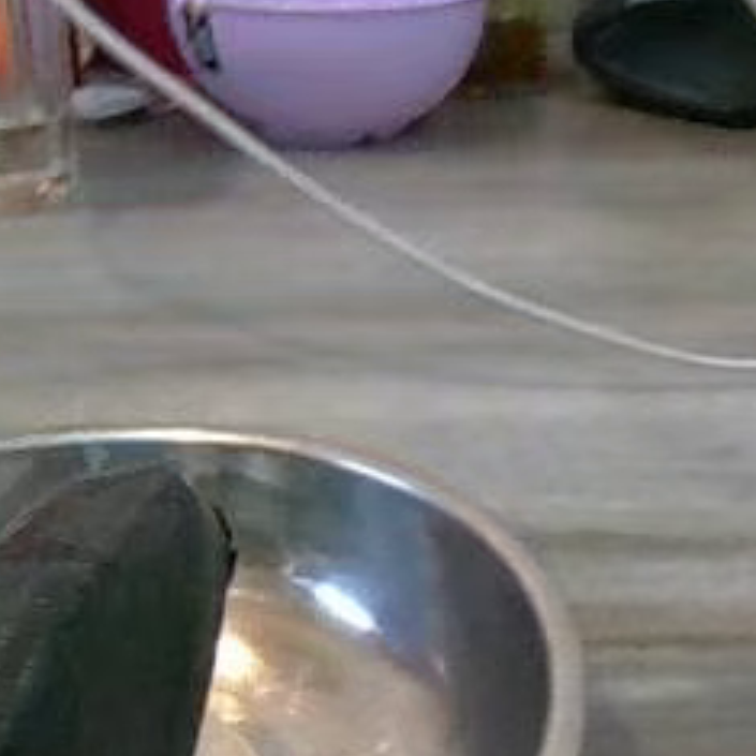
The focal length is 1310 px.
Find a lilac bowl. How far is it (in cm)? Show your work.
Location: (323, 49)
Edge pixels: (181, 51), (474, 51)
Size in pixels = 474 - 181 = 293 px
True size: about 12.0 cm
Depth = focal length * true size / size in pixels = 1310 * 12.0 / 293 = 53.7 cm
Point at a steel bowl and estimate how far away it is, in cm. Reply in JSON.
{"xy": [394, 728], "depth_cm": 20.8}
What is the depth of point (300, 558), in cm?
23.3
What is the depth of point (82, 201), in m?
0.485
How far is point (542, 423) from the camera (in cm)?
32.8
